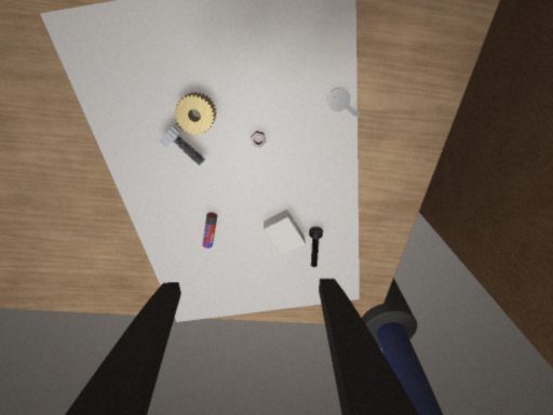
Query: Let me know the depth of the block at pixel <284, 232>. A rough figure will do.
Result: 40 centimeters
Query: Let me know the depth of the nut at pixel <255, 143>. A rough figure will do.
Result: 35 centimeters
Query: Let me know the depth of the spot at <501, 345>. A rough figure will do.
Result: 170 centimeters
Query: Let me know the depth of the bolt at pixel <188, 148>. A rough figure will do.
Result: 34 centimeters
Query: Let me know the depth of the battery at pixel <210, 229>. A rough figure will do.
Result: 40 centimeters
Query: Let me know the depth of the gear at pixel <190, 118>. A rough figure will do.
Result: 33 centimeters
Query: What's the camera depth reading for the key at pixel <340, 101>? A rough figure will do.
Result: 34 centimeters
Query: What is the depth value of the spot at <473, 162>? A rough figure will do.
Result: 73 centimeters
